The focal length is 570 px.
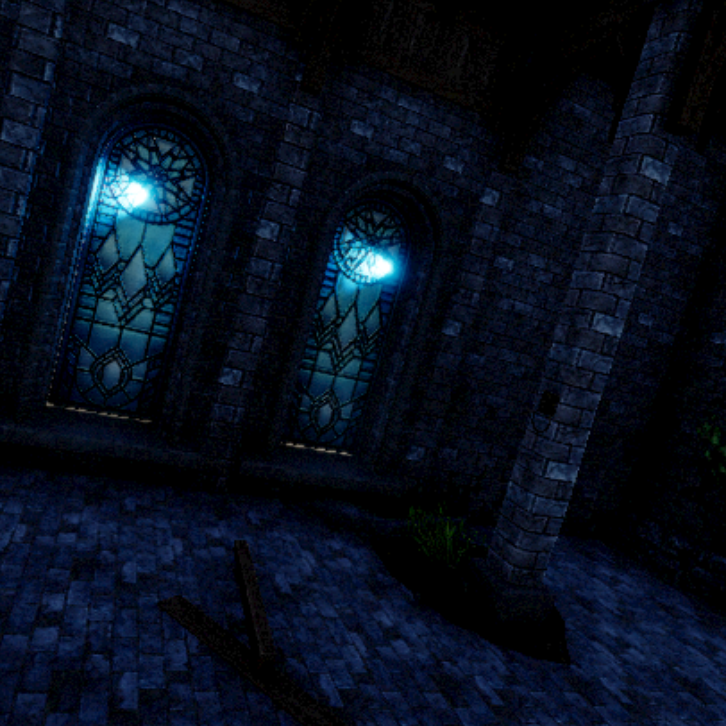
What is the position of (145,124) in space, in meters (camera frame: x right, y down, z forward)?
(-2.67, -2.93, 6.81)

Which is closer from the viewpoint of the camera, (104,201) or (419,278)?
(104,201)

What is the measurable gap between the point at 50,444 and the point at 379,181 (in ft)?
16.8

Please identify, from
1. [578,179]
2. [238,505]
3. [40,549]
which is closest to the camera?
[40,549]

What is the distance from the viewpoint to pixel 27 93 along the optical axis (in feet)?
19.4

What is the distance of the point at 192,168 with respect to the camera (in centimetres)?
710

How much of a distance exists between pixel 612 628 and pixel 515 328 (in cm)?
421

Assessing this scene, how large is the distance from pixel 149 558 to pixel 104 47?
18.1 ft

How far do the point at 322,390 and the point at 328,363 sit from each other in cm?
40

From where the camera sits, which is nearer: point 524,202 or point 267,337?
point 267,337

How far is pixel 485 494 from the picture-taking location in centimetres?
937

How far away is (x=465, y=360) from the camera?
8.73 meters

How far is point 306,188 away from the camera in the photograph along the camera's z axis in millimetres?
7317

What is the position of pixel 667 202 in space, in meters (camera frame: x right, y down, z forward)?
(4.95, -2.63, 9.60)

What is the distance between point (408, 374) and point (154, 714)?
209 inches

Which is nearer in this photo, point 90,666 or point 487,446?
point 90,666

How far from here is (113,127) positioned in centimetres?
638

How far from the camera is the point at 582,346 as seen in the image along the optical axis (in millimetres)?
5941

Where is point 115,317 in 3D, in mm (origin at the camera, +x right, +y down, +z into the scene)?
(-3164, -594, 7103)

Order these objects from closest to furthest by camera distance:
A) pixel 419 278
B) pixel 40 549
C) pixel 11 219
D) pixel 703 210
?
pixel 40 549 → pixel 11 219 → pixel 419 278 → pixel 703 210

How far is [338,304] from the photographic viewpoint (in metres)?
8.21

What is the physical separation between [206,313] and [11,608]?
3.69 meters

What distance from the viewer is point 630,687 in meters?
5.84
